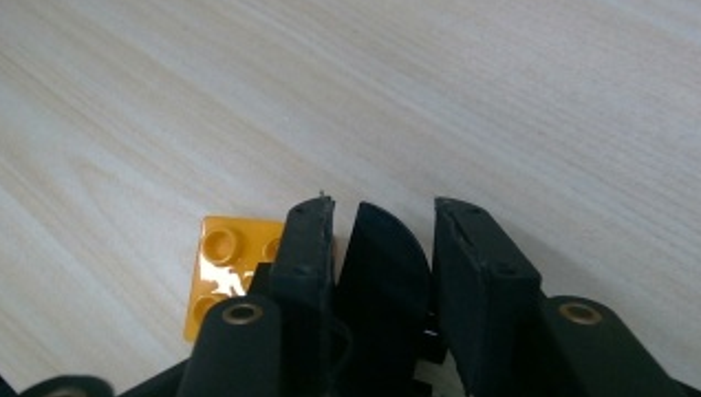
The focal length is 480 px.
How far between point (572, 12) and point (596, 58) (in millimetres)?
15

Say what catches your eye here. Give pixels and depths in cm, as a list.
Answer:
- small black curved brick (380,272): 9.6 cm
- orange studded brick (228,261): 11.6 cm

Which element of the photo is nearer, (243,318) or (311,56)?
(243,318)

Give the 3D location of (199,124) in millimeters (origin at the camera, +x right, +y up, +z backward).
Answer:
(-47, 23, -150)

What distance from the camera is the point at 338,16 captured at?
0.488ft

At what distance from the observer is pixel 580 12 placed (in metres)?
0.14

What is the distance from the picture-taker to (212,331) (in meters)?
0.07

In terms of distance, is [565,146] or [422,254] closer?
[422,254]

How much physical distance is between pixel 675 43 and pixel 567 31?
0.03 meters

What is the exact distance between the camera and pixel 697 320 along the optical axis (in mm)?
114

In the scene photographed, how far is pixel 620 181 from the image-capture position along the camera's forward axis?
124 mm

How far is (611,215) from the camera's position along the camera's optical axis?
122 millimetres

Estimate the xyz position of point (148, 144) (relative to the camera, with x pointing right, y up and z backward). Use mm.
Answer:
(-64, 17, -152)

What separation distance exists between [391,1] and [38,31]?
0.13 m

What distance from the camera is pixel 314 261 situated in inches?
3.08

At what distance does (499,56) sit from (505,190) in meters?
0.04

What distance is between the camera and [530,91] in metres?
0.13

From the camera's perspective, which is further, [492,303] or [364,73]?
[364,73]
